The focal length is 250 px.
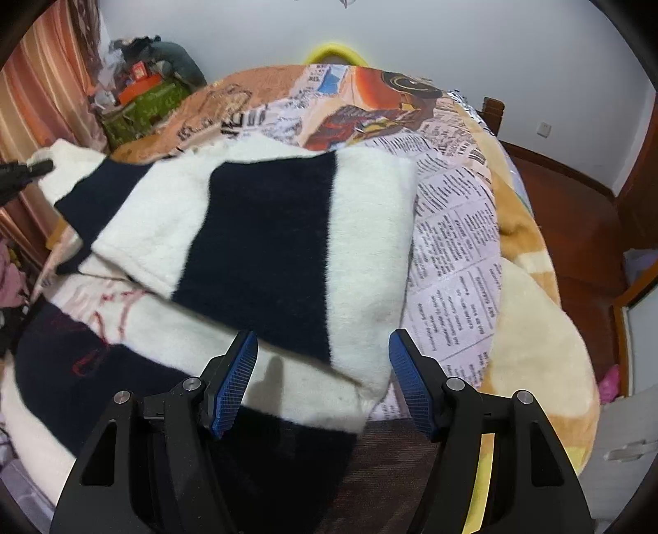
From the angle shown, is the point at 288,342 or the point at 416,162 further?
the point at 416,162

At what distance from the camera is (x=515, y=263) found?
168mm

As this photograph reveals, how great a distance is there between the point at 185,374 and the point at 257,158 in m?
0.211

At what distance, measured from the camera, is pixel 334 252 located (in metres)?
0.140

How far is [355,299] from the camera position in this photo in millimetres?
126

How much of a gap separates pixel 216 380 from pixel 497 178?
0.875ft

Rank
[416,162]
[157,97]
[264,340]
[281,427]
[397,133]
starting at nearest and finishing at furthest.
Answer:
1. [281,427]
2. [264,340]
3. [416,162]
4. [397,133]
5. [157,97]

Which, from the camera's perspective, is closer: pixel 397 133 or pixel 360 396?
pixel 360 396

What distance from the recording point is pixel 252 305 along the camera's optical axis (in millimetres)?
134

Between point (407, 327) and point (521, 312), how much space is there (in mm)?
79

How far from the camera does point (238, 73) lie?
0.573 m

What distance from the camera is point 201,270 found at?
147 mm

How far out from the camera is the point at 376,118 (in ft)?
0.896

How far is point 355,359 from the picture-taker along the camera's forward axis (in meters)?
0.118

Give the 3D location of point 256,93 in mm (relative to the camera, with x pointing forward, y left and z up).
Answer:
(484, 156, 429)

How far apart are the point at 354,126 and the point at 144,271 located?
26.7 cm

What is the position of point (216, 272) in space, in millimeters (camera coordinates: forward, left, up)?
(144, 63, 0)

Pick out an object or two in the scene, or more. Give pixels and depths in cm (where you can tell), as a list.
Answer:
- sweater (263, 246)
- bedspread (452, 246): 15.5 cm
